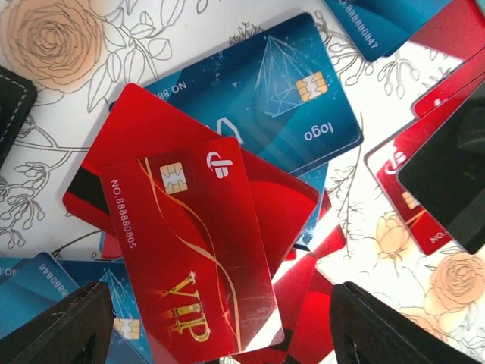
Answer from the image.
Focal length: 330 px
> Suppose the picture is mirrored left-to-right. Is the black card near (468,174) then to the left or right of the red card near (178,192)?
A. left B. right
A
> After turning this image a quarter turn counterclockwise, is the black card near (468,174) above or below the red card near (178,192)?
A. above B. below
A
